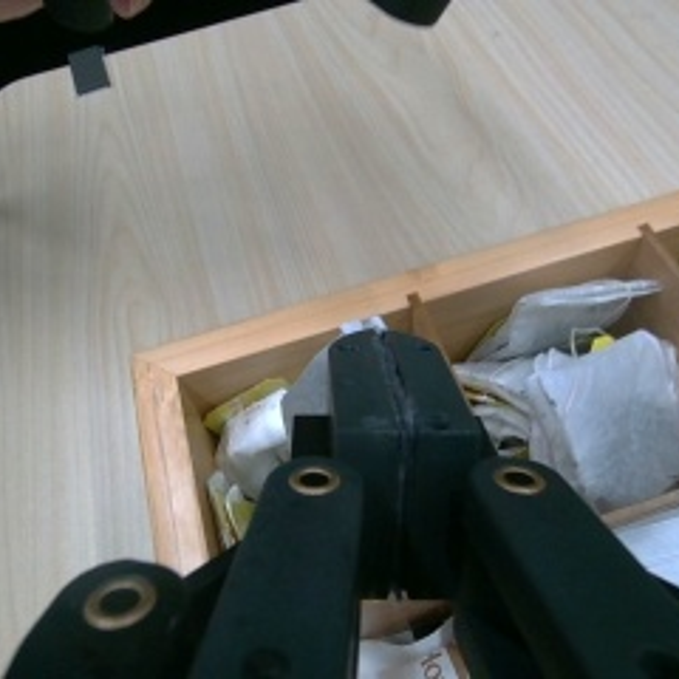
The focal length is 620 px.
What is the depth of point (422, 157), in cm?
30.5
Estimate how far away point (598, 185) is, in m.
0.283
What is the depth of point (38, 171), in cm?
33.3
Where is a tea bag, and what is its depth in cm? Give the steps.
Position in the image: (553, 312)
Edge pixels: (482, 341), (656, 283)
Size in the image = √((656 − 482)² + (341 − 283)²) = 183 px
Real size ≈ 5.0 cm
Depth = focal length × real size / size in the image = 620 × 5.0 / 183 = 16.9 cm
